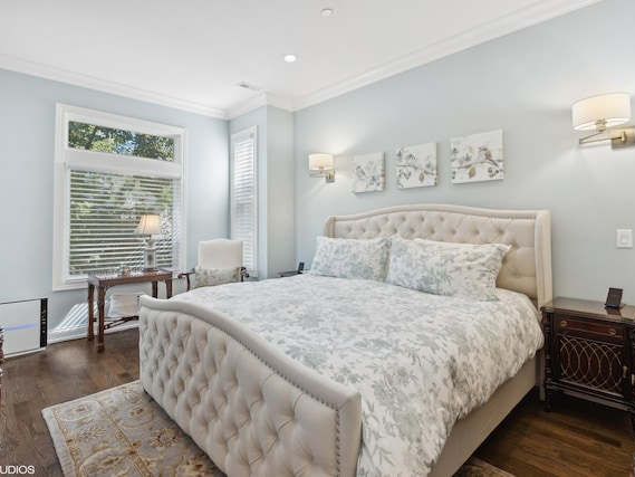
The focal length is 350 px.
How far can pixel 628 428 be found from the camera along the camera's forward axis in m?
2.16

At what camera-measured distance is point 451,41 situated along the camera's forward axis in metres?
3.13

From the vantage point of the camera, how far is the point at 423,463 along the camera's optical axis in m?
1.13

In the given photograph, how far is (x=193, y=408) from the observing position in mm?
1774

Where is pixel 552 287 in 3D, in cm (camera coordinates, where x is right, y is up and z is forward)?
(176, -37, 269)

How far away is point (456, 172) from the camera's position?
3151mm

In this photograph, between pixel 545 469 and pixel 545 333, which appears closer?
pixel 545 469

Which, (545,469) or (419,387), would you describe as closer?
(419,387)

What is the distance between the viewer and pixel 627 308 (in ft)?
7.51

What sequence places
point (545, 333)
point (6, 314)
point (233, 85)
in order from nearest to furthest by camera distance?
point (545, 333) → point (6, 314) → point (233, 85)

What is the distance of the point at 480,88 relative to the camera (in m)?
3.04

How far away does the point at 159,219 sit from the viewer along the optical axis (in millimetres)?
3948

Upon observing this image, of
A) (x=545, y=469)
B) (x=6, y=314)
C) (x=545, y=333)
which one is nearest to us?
(x=545, y=469)

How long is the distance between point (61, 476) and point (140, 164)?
3377 mm

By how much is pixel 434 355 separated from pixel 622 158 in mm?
2079

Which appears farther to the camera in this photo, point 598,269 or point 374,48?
point 374,48

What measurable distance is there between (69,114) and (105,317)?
88.8 inches

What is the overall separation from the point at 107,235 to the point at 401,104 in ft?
11.7

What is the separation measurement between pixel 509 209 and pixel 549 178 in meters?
0.35

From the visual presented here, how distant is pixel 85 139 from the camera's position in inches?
151

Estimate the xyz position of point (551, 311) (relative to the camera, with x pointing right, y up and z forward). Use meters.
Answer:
(1.52, -0.47, 2.33)

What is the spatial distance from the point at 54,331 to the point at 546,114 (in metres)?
4.98

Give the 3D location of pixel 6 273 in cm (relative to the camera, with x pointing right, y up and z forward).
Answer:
(-302, -33, 323)
